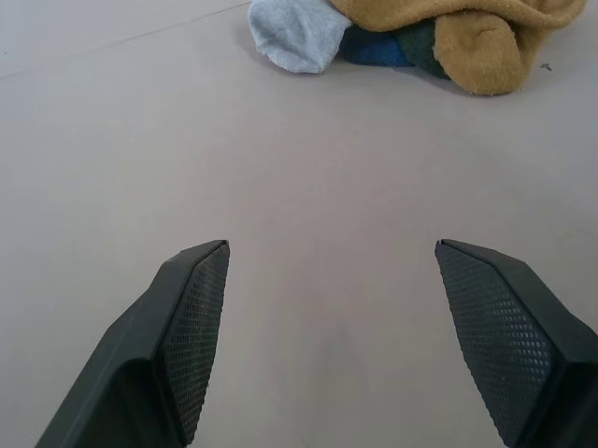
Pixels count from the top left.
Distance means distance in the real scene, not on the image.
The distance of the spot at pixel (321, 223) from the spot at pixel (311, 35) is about 14.6 centimetres.
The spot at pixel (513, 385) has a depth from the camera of 6.8 centimetres.
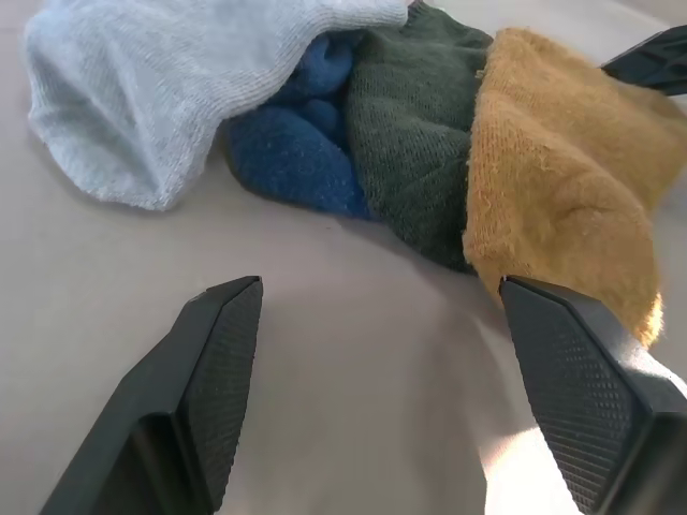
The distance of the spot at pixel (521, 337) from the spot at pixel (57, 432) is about 10.2 centimetres.
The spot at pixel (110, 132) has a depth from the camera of 11.6 centimetres.
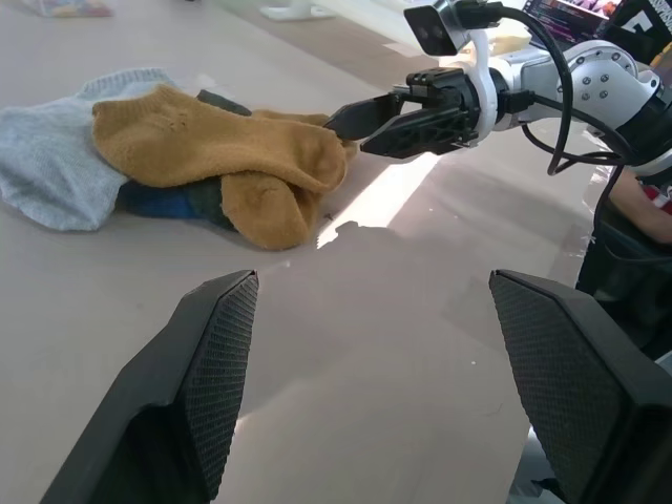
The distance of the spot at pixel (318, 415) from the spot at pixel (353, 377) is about 3.0 centimetres.
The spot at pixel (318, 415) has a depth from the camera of 19.8 centimetres.
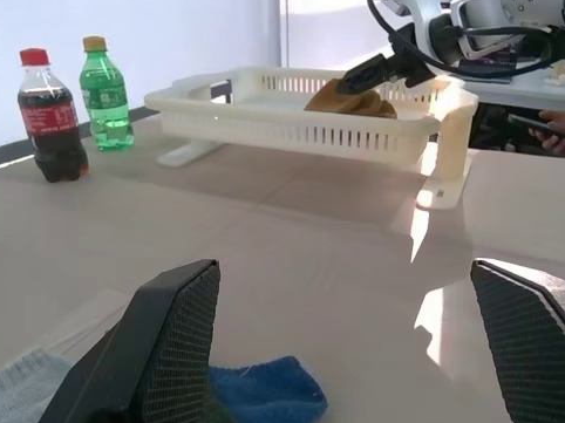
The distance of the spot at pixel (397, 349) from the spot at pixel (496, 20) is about 31.0 centimetres.
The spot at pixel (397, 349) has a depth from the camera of 29.5 centimetres.
